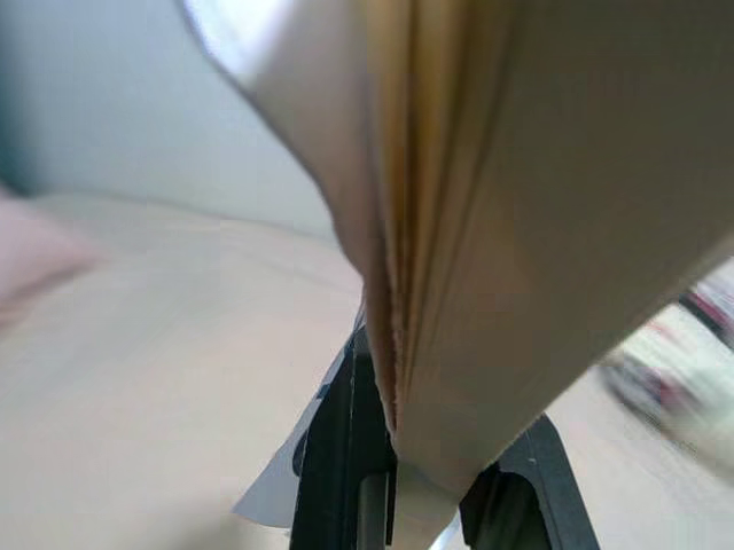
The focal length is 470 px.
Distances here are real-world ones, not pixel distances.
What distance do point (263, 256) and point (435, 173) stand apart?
0.862 m

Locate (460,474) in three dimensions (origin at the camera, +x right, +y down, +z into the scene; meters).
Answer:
(0.015, 0.032, 0.071)

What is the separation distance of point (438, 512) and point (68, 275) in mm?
916

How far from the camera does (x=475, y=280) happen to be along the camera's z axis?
6.1 cm

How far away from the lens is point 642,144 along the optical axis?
5.1 centimetres

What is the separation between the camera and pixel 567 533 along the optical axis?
0.061 metres

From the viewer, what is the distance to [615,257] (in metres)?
0.056

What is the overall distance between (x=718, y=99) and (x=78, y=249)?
0.966 metres

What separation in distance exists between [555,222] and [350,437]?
0.134ft

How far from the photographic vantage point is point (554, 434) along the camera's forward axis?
7.2cm

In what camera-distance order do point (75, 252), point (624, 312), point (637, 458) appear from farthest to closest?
point (75, 252), point (637, 458), point (624, 312)

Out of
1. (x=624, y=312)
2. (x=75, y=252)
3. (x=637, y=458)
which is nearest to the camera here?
(x=624, y=312)

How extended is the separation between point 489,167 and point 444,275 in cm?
1.5

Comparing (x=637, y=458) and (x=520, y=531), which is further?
(x=637, y=458)

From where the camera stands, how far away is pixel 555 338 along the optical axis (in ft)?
0.206

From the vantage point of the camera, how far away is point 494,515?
68mm

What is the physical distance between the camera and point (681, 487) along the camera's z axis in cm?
55.1

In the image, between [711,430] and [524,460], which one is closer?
[524,460]

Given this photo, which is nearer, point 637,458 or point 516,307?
point 516,307

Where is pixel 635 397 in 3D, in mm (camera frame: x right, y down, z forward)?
(398, 190, 677)

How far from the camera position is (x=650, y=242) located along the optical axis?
0.180 feet

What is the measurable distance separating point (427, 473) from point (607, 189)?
4.9cm

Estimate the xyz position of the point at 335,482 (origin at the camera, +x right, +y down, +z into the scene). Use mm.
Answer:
(-4, 29, 62)
